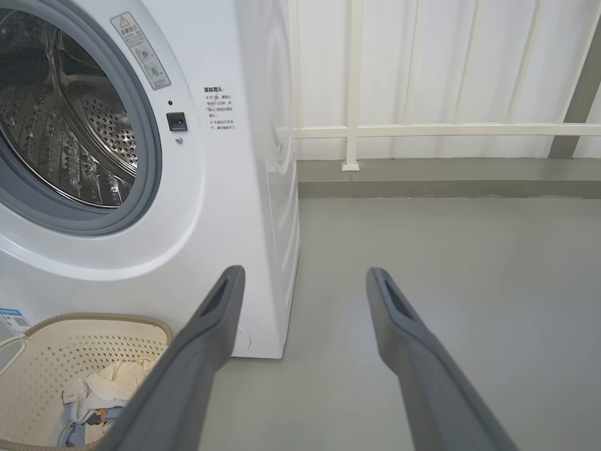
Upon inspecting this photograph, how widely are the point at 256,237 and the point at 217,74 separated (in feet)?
0.664

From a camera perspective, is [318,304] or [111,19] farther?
[318,304]

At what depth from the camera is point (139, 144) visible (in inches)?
14.75

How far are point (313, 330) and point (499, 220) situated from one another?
72.8 centimetres

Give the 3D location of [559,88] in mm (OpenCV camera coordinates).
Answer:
(897, -477, 1057)

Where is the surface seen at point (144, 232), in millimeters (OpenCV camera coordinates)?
(-232, 10, 455)

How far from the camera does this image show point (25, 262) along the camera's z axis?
1.595 ft

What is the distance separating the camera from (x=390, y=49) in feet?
3.383

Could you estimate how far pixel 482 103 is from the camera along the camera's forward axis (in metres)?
1.087

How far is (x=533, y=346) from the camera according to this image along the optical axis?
58.2 centimetres

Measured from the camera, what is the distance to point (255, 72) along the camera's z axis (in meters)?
0.356

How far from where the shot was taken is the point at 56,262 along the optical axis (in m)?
0.500

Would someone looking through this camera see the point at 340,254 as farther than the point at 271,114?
Yes

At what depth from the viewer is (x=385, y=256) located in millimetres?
857

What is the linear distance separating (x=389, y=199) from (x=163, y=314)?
87.9cm

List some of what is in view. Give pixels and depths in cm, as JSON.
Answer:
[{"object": "white railing", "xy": [459, 132], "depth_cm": 110.2}]

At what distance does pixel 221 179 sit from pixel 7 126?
38.3cm

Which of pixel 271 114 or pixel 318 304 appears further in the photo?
pixel 318 304
